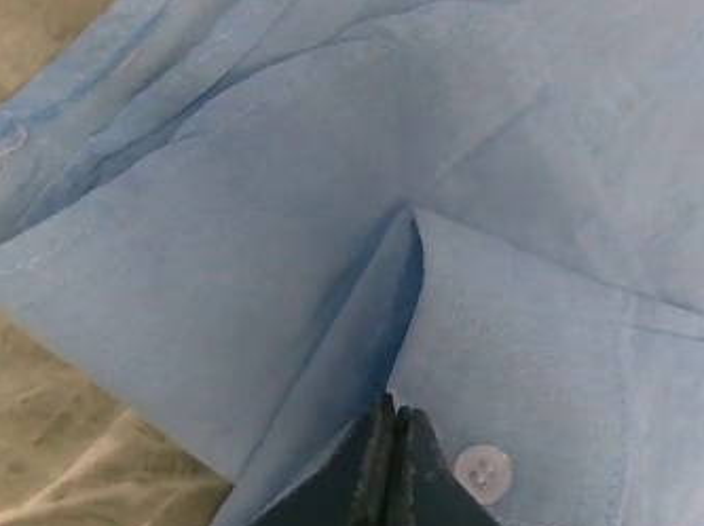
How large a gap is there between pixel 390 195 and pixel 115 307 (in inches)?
2.12

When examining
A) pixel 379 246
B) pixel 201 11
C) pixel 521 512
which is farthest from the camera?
pixel 521 512

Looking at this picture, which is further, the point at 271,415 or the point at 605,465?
the point at 605,465

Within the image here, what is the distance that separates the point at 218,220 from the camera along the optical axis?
0.15m

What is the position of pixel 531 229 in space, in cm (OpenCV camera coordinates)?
(3.8, -0.7, 17.1)

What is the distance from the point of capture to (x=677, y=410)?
19.8cm

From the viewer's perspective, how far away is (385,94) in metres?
0.15

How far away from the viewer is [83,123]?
142 millimetres

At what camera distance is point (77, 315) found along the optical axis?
0.482 ft

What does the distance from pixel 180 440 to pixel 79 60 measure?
7.1 centimetres

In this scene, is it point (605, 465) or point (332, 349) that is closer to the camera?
point (332, 349)

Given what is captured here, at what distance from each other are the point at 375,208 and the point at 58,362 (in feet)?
0.21

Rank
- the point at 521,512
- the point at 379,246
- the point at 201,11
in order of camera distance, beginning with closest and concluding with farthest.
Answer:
the point at 201,11
the point at 379,246
the point at 521,512

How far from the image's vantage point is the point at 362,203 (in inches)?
6.22

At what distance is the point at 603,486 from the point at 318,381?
79 millimetres

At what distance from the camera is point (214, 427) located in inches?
6.39

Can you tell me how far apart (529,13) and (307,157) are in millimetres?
50

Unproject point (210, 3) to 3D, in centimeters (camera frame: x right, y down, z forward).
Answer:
(-2.3, -4.2, 14.1)

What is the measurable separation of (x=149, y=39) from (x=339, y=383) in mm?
72

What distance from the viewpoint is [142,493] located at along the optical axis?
0.17 m

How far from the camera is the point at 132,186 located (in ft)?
0.47

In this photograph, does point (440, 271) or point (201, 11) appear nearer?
point (201, 11)

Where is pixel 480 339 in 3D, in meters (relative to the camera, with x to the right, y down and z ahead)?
(0.027, 0.016, 0.169)
